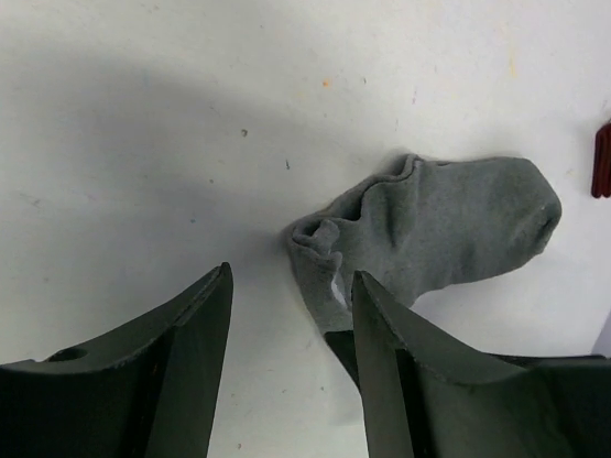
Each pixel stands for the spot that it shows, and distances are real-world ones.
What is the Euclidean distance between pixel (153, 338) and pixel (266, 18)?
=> about 127 millimetres
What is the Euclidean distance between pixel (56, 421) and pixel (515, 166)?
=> about 282 millimetres
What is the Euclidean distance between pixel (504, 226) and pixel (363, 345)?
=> about 208 millimetres
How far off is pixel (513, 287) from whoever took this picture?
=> about 364 millimetres
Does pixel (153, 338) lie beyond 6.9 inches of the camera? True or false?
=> false
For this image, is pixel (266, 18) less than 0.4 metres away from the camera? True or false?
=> true
